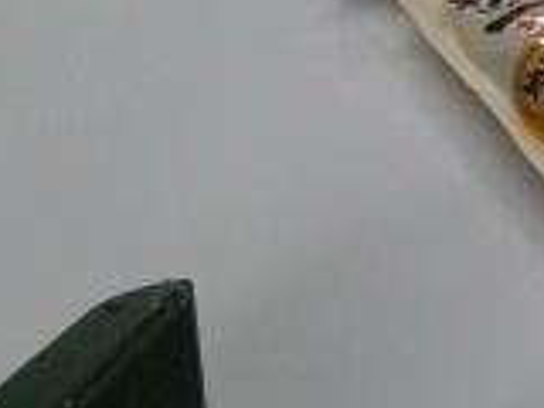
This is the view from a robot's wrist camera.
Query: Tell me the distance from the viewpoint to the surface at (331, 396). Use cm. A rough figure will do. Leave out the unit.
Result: 16
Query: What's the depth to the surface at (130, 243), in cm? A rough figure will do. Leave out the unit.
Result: 21
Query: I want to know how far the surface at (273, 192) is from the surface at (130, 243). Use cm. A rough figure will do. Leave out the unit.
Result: 4
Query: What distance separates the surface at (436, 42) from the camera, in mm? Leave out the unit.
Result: 207
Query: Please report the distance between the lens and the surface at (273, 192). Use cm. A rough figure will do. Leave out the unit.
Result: 20
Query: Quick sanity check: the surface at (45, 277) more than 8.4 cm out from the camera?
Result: yes
